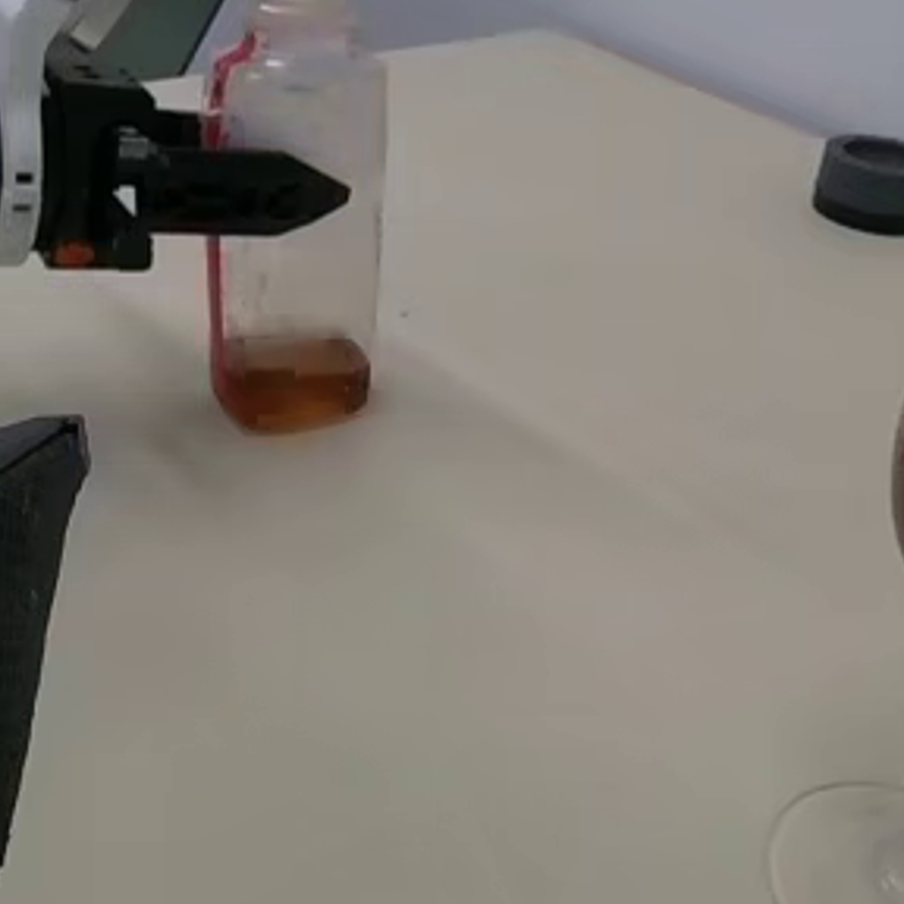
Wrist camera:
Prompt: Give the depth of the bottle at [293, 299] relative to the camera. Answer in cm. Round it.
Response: About 41 cm.

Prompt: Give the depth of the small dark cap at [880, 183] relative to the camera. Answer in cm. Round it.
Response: About 63 cm.

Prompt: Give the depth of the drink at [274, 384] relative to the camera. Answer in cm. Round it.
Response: About 42 cm.

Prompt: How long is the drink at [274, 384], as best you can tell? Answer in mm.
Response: About 54 mm.

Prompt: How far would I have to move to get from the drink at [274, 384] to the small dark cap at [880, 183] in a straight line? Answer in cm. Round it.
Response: About 37 cm.

